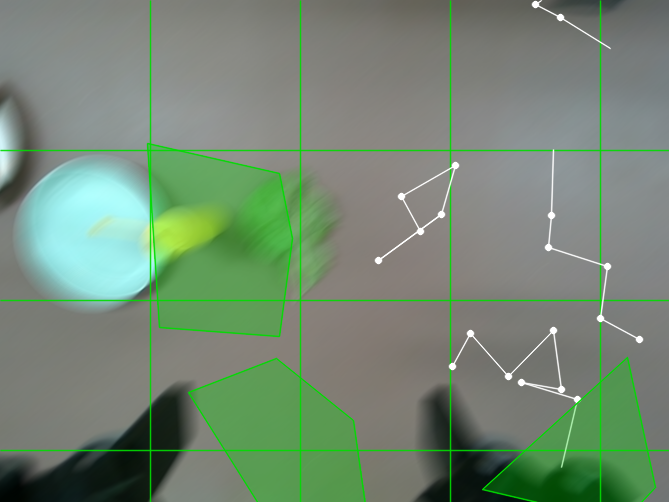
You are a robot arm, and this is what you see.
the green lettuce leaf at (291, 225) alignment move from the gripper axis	Left: 1.9 inches / up: 2.0 inches.
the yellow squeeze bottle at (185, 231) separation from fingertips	12.7 inches.
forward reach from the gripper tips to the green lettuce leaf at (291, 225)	16.1 inches.
